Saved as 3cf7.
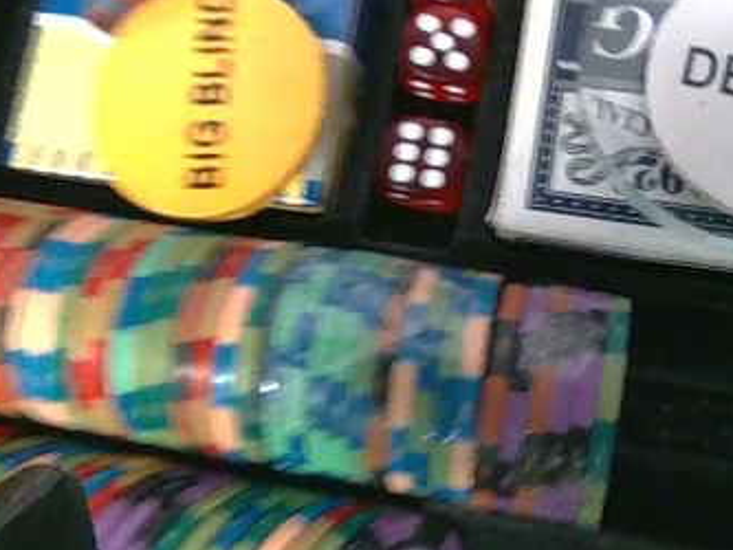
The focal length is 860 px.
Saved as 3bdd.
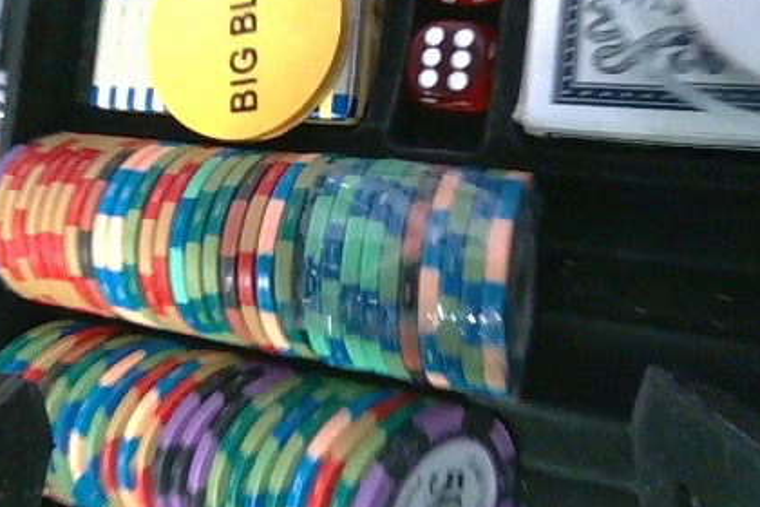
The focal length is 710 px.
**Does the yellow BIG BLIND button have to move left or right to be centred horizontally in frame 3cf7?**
Right.

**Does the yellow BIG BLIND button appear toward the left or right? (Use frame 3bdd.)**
Left.

